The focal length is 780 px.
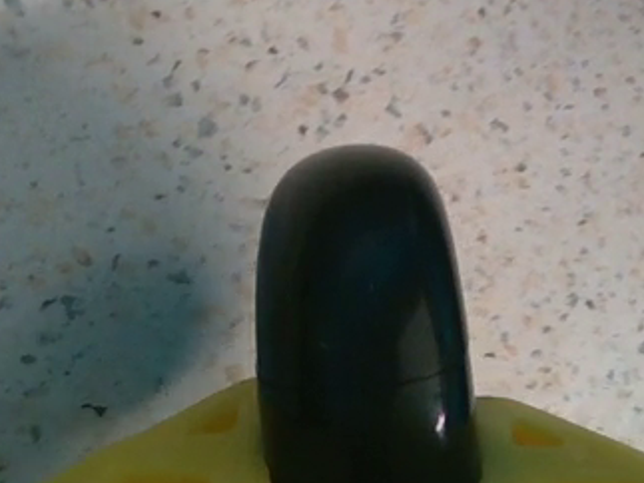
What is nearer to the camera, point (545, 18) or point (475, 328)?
point (475, 328)

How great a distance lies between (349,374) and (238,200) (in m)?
0.070

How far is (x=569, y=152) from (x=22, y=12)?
123mm

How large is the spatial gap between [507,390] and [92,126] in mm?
95

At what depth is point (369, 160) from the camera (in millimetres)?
78

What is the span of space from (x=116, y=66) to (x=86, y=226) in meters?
0.027

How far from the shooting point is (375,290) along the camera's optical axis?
0.226ft

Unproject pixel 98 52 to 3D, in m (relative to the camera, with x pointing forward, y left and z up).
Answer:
(0.125, 0.036, 0.030)

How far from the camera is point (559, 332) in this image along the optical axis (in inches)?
6.69

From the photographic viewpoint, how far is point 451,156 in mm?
161

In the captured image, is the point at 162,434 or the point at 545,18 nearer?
the point at 162,434

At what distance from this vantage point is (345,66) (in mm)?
150

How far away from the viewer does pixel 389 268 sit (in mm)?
69

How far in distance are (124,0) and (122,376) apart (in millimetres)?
60

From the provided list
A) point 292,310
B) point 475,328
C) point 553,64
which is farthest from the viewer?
point 553,64

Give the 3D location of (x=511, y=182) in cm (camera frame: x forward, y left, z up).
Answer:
(16.9, -4.2, 1.3)

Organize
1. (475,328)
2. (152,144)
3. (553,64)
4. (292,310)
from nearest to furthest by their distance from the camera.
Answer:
(292,310), (152,144), (475,328), (553,64)

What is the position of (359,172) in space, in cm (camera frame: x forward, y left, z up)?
(7.6, -0.4, 0.7)

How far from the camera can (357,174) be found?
0.248 feet

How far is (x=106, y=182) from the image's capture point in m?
0.123

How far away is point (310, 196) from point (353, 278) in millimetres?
10

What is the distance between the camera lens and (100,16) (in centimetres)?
12.5

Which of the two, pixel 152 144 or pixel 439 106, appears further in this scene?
pixel 439 106
